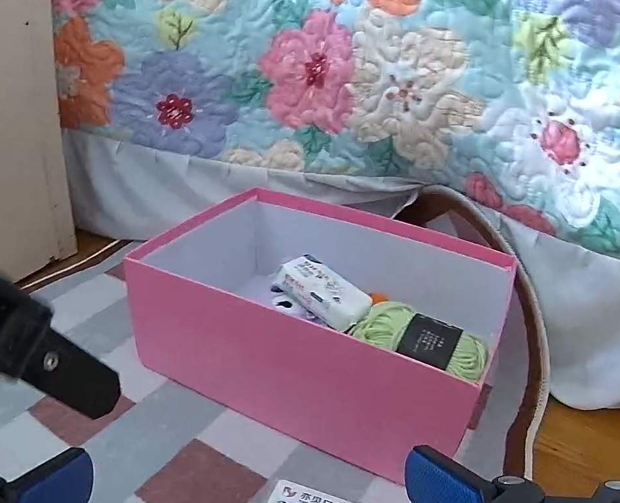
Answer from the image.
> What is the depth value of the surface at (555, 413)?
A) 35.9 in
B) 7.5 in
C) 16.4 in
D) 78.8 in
C)
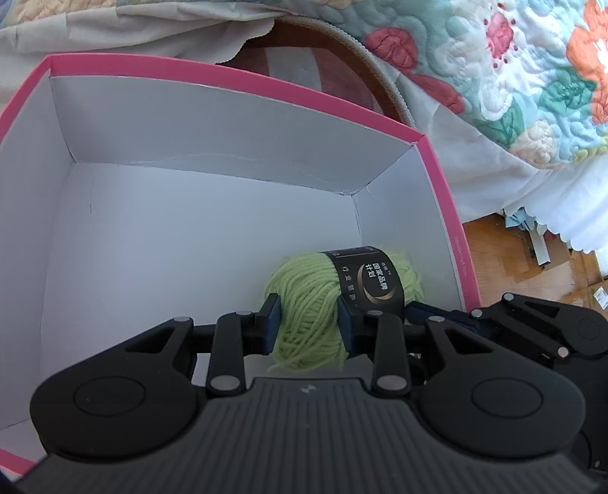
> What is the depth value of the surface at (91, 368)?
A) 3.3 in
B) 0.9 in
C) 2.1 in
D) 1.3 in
C)
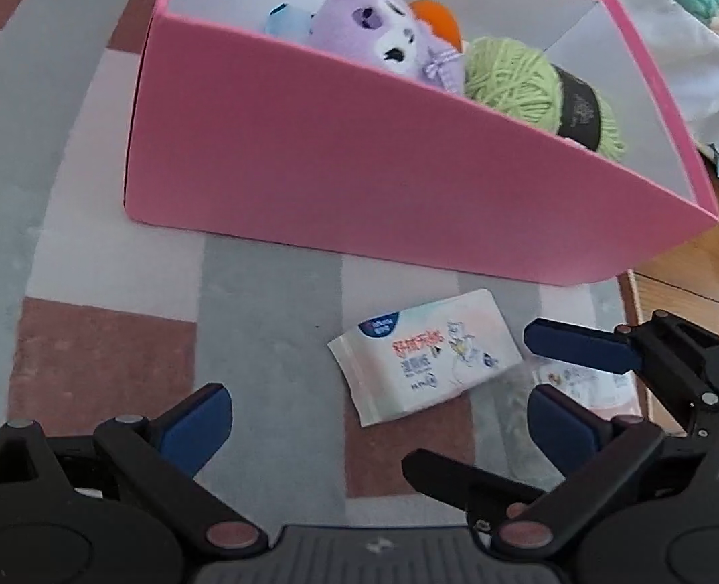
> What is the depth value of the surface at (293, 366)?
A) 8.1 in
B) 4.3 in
A)
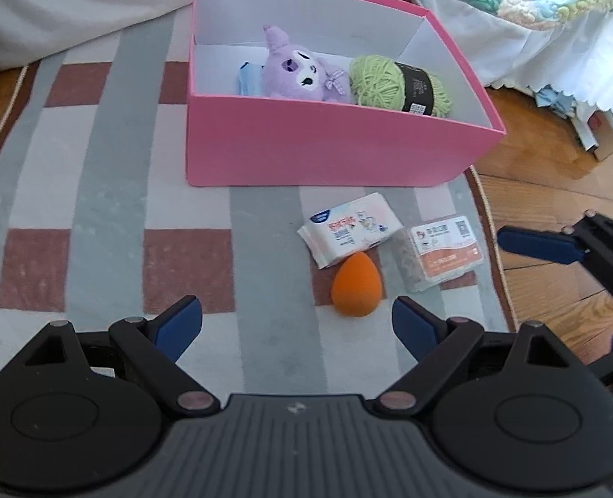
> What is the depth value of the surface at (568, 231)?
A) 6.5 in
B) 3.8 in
A)
